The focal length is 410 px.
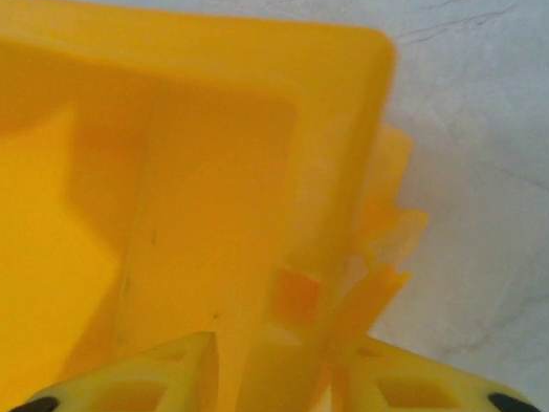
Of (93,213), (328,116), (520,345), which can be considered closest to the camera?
(328,116)

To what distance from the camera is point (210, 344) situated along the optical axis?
0.272 ft

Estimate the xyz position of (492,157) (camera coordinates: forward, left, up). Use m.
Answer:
(0.109, -0.057, 0.013)

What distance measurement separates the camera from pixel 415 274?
121mm

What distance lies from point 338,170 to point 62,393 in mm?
55

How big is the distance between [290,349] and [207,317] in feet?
0.31

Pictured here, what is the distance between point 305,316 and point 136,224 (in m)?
0.12

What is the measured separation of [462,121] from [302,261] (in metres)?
0.07

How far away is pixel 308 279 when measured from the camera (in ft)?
0.21

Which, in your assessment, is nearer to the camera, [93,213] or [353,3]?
[353,3]

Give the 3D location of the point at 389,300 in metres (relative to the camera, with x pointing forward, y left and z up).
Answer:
(0.120, -0.033, -0.027)

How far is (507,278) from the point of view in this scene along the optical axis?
10.8 cm

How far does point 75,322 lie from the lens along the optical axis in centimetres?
16.3

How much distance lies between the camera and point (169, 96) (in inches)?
6.00

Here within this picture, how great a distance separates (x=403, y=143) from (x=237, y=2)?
0.08 m

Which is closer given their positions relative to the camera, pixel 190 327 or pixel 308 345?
pixel 308 345

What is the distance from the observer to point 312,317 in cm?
6.6

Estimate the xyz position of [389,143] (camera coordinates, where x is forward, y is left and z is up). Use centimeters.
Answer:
(11.7, -3.2, 1.8)

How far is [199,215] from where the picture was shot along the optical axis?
155mm

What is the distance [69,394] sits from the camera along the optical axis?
64 mm

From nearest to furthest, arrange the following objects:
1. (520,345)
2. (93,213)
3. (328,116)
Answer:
(328,116), (520,345), (93,213)

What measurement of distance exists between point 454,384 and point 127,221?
13.6cm

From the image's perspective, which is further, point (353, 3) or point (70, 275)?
point (70, 275)
